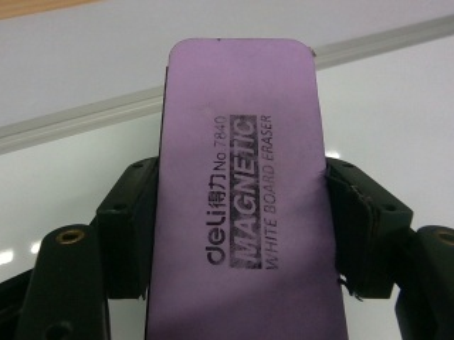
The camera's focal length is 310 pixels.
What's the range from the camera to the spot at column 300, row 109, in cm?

roughly 9.2 centimetres

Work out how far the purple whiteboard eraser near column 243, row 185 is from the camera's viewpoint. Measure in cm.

roughly 8.2 centimetres

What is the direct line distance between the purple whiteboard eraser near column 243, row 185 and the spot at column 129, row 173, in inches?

roughly 1.2 inches

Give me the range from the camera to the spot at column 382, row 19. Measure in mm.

roughly 240 millimetres

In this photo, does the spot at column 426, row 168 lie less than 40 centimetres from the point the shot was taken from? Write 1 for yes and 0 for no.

1

